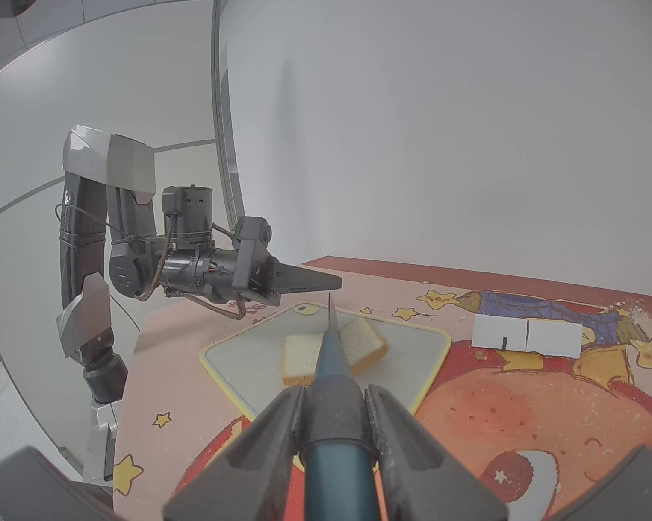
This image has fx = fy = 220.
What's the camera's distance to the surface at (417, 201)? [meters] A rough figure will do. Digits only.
0.49

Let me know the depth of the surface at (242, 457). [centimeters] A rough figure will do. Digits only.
5

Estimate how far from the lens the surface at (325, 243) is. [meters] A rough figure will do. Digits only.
0.80

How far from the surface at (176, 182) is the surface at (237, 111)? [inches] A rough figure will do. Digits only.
39

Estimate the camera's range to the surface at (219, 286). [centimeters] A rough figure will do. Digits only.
22

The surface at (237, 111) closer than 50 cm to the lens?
Nope.

